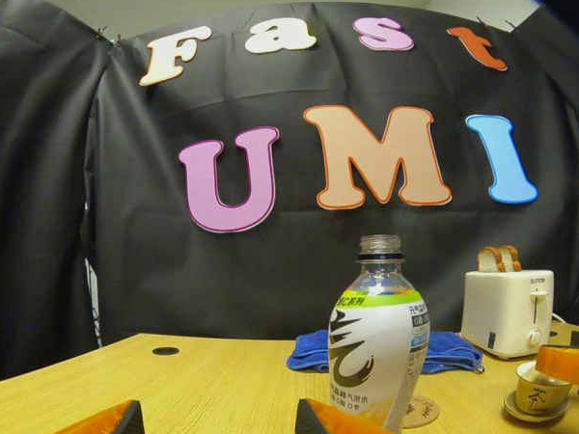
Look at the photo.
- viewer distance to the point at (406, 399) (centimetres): 16.4
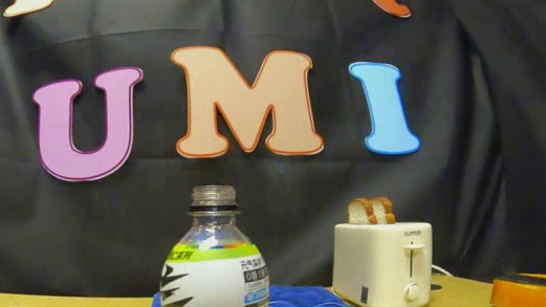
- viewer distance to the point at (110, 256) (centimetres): 65.1
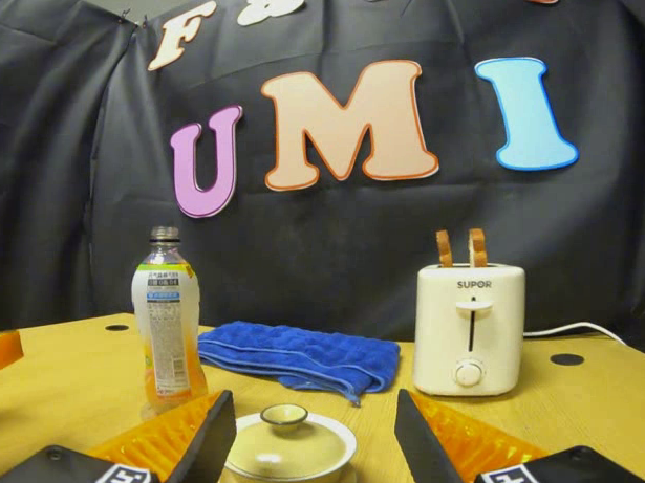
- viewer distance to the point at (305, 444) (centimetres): 16.2
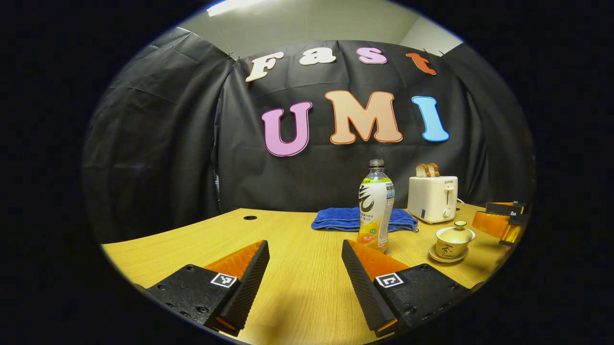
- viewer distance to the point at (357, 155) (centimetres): 67.0
